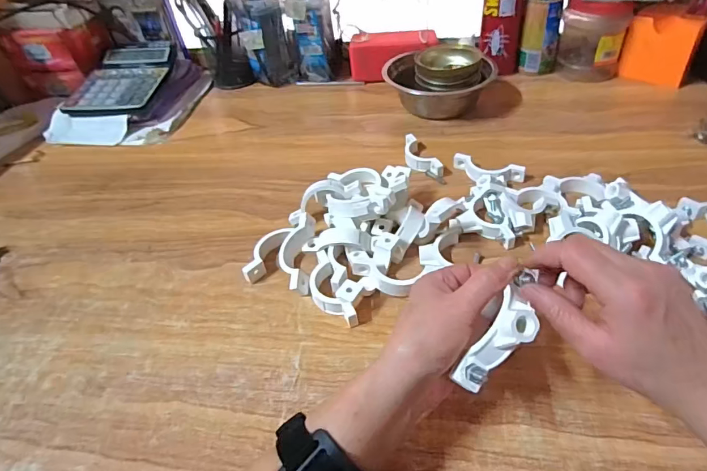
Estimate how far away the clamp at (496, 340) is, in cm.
27.4
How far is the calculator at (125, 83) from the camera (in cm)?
72.6
